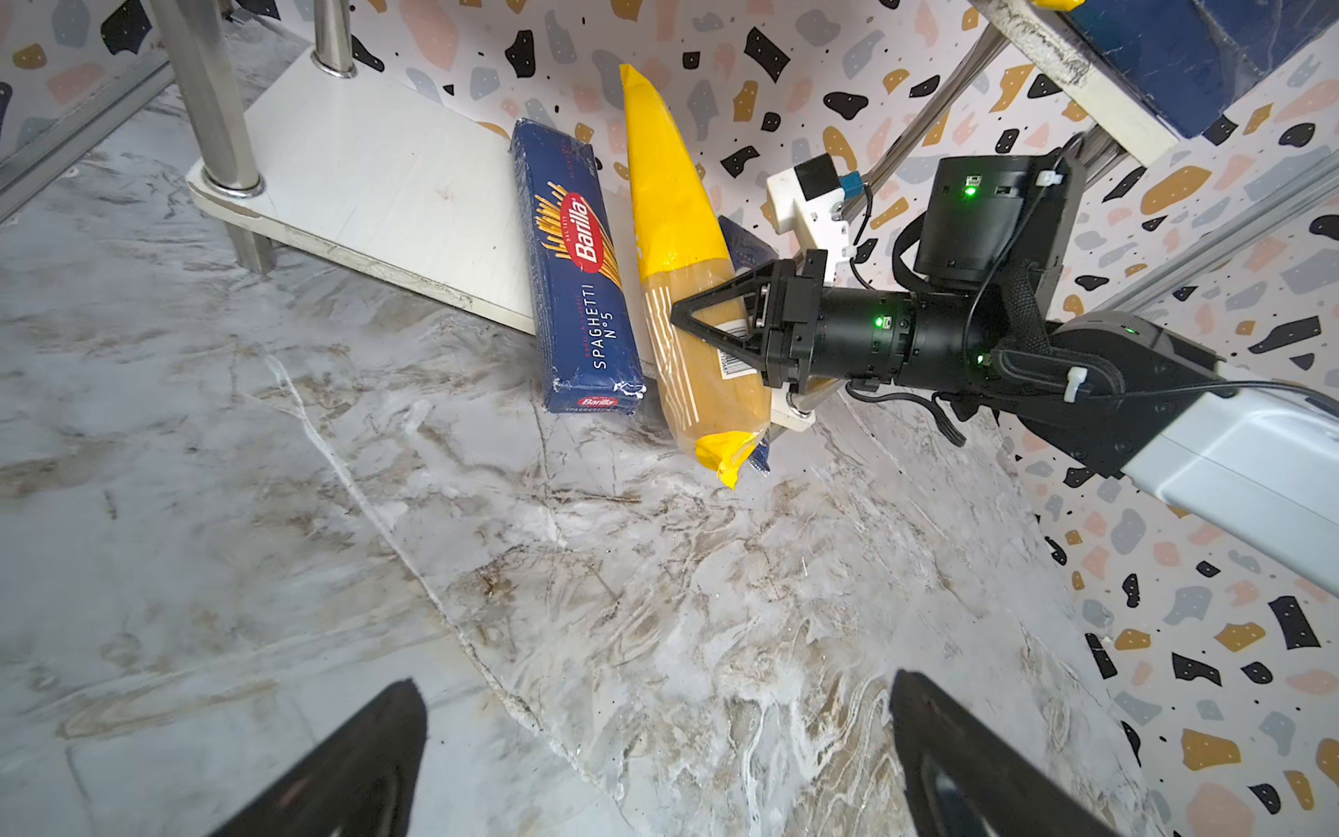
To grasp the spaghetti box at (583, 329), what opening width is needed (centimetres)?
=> roughly 6.9 centimetres
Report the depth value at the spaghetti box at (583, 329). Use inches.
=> roughly 12.8 inches
